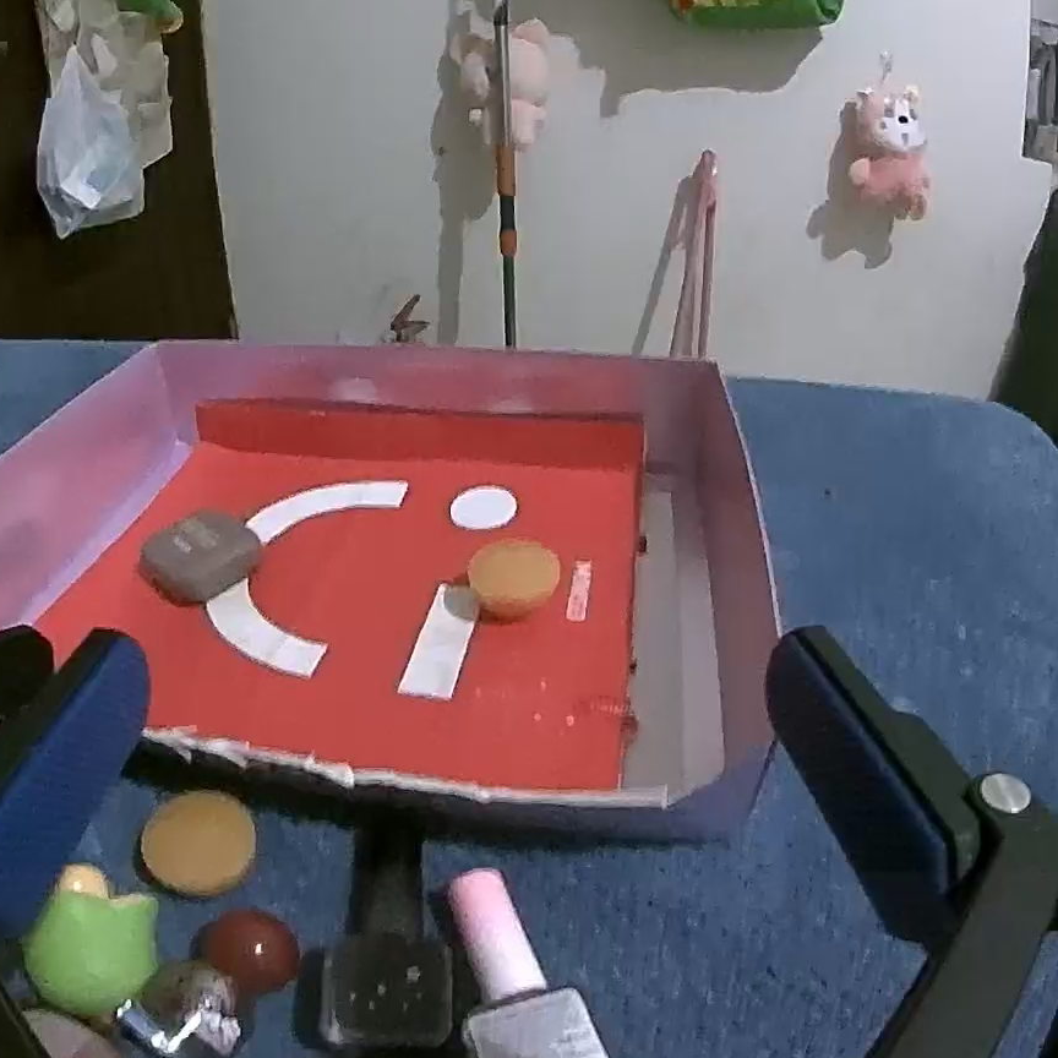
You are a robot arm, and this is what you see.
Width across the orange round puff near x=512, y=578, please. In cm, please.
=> 3.9 cm
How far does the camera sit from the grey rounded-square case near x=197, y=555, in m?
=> 0.317 m
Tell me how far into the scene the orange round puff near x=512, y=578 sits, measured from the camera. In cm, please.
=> 29.9 cm
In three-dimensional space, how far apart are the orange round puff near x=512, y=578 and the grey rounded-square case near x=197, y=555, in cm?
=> 13.9 cm
